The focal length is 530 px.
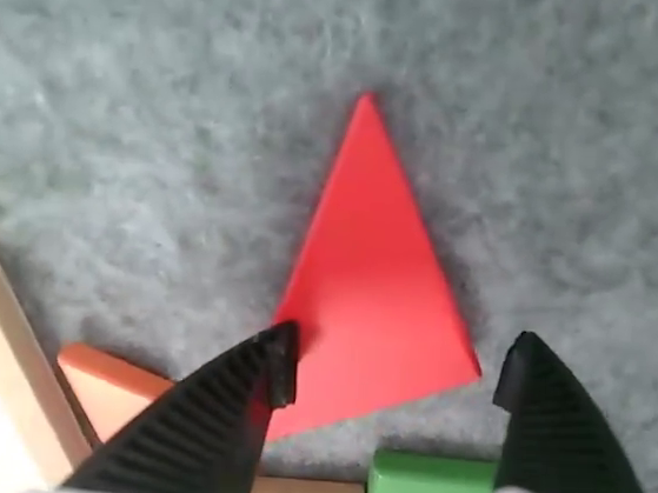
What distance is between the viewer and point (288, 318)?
125mm

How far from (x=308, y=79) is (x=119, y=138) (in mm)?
40

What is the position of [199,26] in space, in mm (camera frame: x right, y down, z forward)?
(-24, -40, 97)

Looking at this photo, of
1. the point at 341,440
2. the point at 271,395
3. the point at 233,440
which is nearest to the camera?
the point at 233,440

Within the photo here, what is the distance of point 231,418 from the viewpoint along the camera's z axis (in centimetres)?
9.5

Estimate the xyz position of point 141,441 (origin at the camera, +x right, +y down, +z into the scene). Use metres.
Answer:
(-0.031, 0.032, 0.088)

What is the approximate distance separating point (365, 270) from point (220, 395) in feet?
0.13

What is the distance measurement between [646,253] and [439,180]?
0.05 m

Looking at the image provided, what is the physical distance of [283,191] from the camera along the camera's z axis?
0.362ft

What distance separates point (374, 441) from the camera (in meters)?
0.14

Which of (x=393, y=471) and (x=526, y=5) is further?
(x=393, y=471)

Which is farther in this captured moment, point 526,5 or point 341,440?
point 341,440

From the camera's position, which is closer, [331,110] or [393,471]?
[331,110]

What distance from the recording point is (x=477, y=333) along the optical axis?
12.4 cm

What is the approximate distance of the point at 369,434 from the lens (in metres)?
0.14

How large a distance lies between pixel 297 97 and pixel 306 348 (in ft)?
0.20

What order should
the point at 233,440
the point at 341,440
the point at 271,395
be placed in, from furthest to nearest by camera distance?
the point at 341,440, the point at 271,395, the point at 233,440

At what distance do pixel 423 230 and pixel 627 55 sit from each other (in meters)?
0.05

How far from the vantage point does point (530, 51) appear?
0.10 meters

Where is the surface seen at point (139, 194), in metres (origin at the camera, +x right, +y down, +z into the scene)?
(-0.040, -0.011, 0.111)

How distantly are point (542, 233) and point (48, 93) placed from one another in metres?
0.10

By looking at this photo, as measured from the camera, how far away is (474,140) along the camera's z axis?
105mm

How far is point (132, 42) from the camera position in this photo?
0.324 ft
